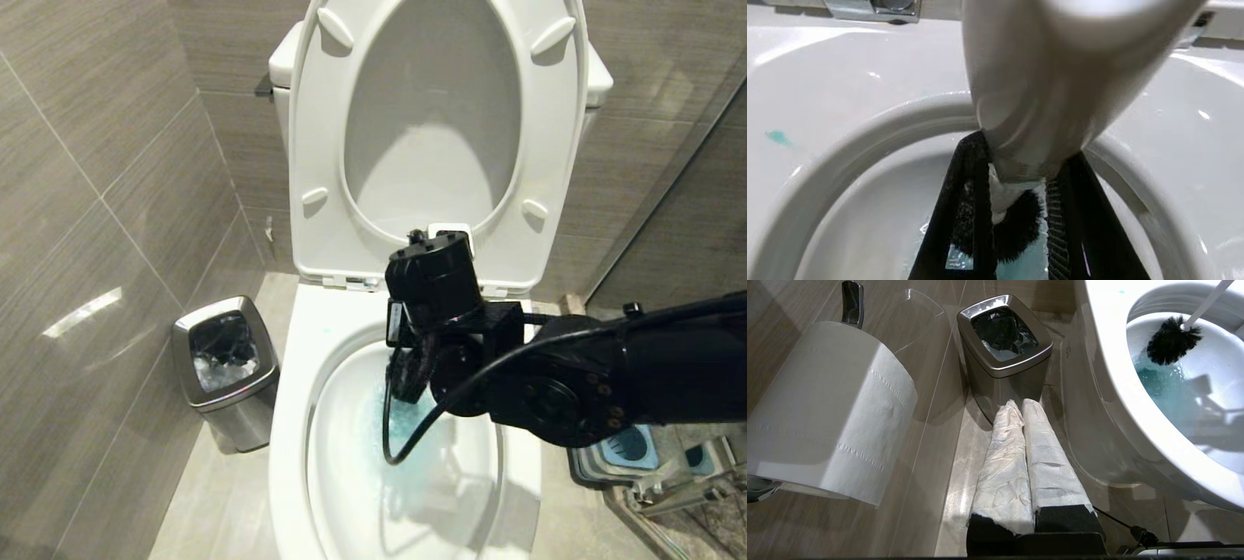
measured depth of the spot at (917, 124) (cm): 28.3
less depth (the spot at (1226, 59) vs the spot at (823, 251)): spot at (1226, 59)
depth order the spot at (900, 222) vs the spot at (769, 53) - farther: spot at (900, 222)
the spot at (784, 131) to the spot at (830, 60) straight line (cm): 5.3
